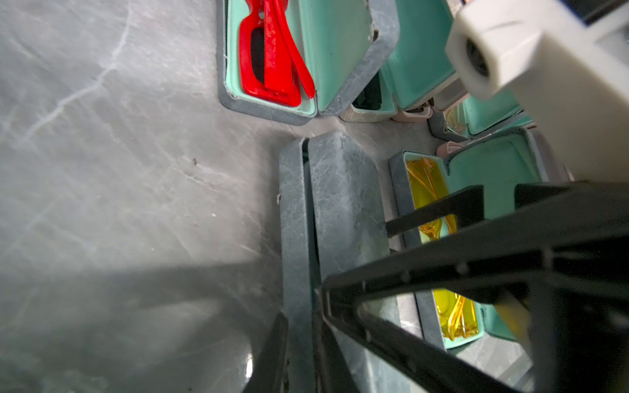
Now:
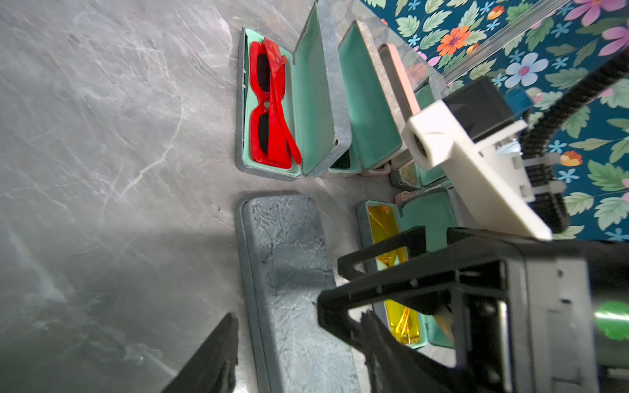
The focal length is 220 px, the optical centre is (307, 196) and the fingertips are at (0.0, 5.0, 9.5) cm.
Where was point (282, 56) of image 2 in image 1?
out of view
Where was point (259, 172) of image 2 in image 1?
[254, 109]
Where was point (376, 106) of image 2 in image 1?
[421, 14]
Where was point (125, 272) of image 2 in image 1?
[36, 261]
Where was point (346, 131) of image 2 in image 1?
[391, 18]
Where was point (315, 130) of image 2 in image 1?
[335, 48]
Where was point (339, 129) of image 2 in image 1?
[379, 14]
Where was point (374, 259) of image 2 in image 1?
[416, 229]
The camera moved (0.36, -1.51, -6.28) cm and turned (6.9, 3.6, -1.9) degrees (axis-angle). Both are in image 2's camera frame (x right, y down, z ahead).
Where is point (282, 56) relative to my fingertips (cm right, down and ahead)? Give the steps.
Match in image 1: out of view, so can't triangulate
Depth by eye: about 26.2 cm
Right of the camera: about -3.0 cm
Down from the camera: about -15.6 cm
Offset = (right, down, depth) - fingertips = (-3.0, -15.6, 26.2) - (0.0, 5.0, 9.5) = (-3.0, -20.6, 16.7) cm
Would the fingertips close on that exact spot? no
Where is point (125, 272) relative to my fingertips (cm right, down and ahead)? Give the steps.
Match in image 1: (36, 261)
Lens distortion: small
Without the rotation = (36, 261) rotated by (-6.9, -3.6, 1.9) degrees = (-18, 288)
Parallax in x = -18 - 125 = -143 px
Pixels from centre = -18 - 307 = -325 px
Depth = (focal length * move right - pixels from centre * move ahead) / parallax = (220 * 0.36 - (-325) * (-6.28)) / (-143) = (79.2 - 2041) / (-143) = -1961.8 / (-143) = 13.7 cm
Right of the camera: about -11.4 cm
Down from the camera: about 4.4 cm
Offset = (right, down, depth) - fingertips = (-11.4, 4.4, 13.7) - (0.0, 5.0, 9.5) = (-11.4, -0.6, 4.2) cm
Would the fingertips close on that exact spot? no
